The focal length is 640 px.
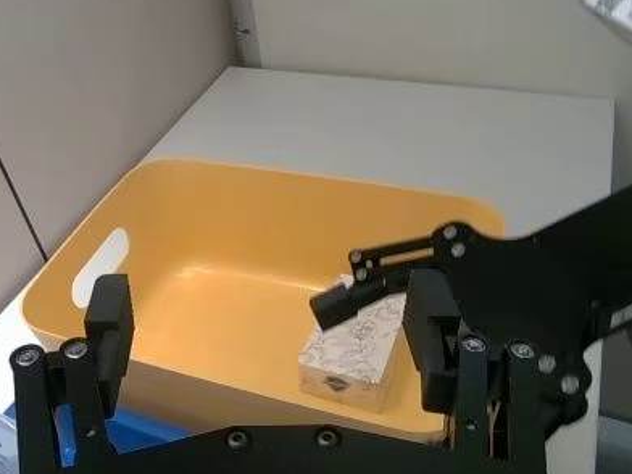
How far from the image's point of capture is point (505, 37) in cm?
83.9

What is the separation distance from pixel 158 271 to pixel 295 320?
13.6 cm

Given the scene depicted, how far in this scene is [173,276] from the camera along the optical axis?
597 millimetres

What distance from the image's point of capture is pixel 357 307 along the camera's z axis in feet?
0.891

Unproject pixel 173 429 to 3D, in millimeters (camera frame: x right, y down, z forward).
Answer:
(-93, 125, 406)

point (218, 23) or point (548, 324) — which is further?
point (218, 23)

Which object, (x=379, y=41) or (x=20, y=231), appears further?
(x=379, y=41)

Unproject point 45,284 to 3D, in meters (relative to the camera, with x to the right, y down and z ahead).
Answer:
(-0.193, 0.034, 0.436)

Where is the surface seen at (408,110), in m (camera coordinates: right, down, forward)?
(0.123, -0.171, 0.867)

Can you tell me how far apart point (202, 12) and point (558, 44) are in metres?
0.470

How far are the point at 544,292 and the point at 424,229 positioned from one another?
0.903 ft

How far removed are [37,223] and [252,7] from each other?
1.576 ft

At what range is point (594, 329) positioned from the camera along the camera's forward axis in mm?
236

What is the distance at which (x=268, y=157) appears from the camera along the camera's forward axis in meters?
0.790

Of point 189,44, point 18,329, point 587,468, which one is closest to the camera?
point 587,468

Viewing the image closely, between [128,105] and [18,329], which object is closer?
[18,329]

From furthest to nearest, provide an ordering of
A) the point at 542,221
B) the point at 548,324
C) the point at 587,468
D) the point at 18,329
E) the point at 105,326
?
1. the point at 542,221
2. the point at 18,329
3. the point at 587,468
4. the point at 548,324
5. the point at 105,326

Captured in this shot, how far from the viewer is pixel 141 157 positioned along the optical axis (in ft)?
2.589

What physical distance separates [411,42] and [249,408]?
653 mm

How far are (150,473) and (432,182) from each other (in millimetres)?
662

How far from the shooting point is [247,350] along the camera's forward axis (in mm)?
538

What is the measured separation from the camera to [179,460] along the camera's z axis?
11.4 cm

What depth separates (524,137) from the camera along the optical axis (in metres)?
0.802
